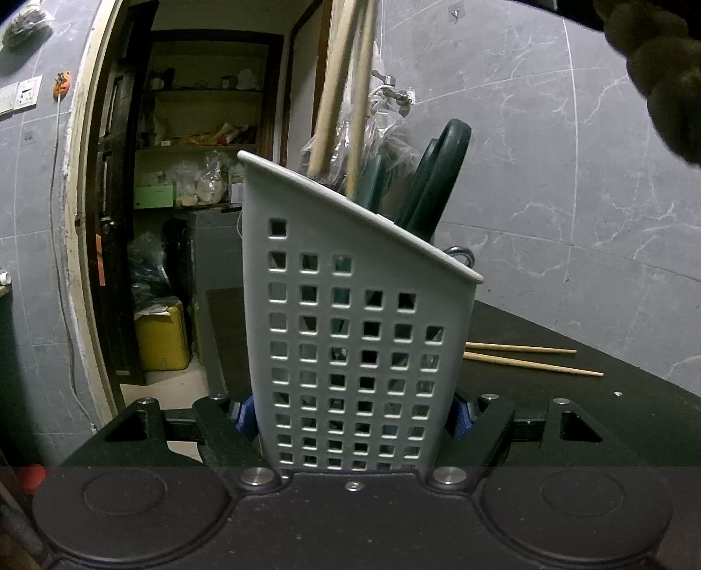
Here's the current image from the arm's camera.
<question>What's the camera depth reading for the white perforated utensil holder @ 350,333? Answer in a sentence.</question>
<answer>The estimated depth of the white perforated utensil holder @ 350,333 from the camera is 0.100 m.</answer>
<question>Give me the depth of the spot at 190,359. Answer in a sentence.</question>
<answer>The spot at 190,359 has a depth from the camera of 1.694 m.</answer>
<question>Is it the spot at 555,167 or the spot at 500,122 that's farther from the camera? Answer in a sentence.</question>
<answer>In this photo, of the spot at 555,167 and the spot at 500,122, the more distant one is the spot at 500,122.</answer>
